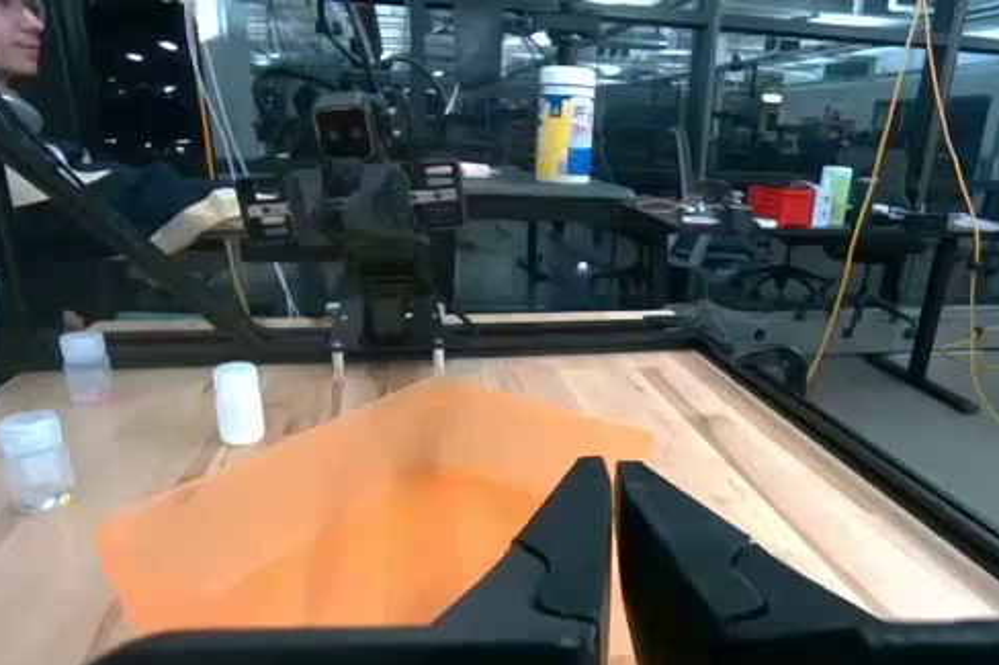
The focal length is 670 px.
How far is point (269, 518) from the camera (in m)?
0.376
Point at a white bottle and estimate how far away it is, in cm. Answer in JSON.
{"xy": [87, 369], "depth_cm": 57.8}
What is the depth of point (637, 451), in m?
0.418
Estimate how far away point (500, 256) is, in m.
3.635
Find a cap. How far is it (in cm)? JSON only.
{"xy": [27, 432], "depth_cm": 40.9}
